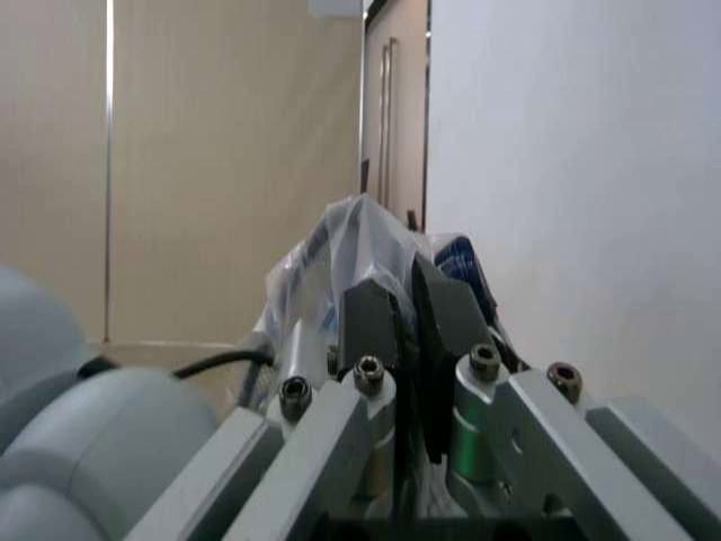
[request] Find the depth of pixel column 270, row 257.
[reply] 207.0 cm
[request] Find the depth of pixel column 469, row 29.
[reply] 77.4 cm
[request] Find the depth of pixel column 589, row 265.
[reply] 52.1 cm
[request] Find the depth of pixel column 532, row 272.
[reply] 61.3 cm
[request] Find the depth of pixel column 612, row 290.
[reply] 49.1 cm
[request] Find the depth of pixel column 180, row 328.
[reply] 200.8 cm
